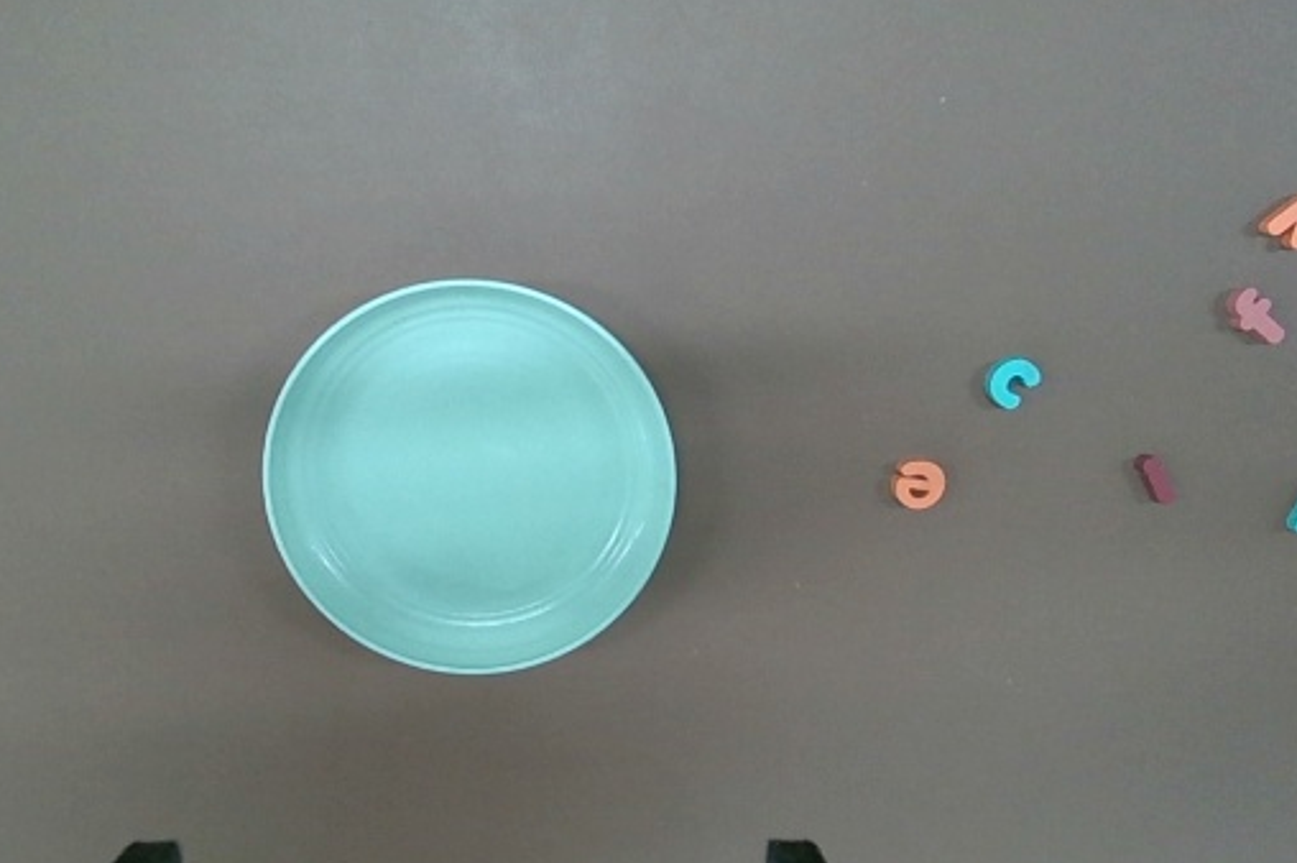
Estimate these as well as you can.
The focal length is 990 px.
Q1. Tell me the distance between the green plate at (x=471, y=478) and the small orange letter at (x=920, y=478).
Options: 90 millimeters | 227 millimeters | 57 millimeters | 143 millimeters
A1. 227 millimeters

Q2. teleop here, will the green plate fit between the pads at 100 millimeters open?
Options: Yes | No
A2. No

